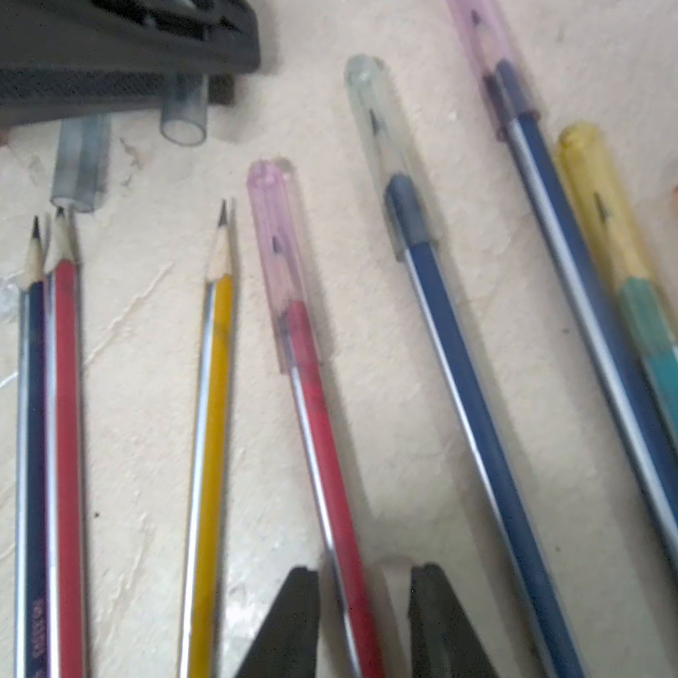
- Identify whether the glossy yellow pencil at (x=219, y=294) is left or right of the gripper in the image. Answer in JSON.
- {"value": "left"}
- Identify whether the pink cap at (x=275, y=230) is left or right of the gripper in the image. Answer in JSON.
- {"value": "left"}
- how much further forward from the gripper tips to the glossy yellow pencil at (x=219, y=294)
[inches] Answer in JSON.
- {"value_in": 1.6}
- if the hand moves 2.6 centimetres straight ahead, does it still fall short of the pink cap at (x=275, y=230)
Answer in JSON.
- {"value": true}
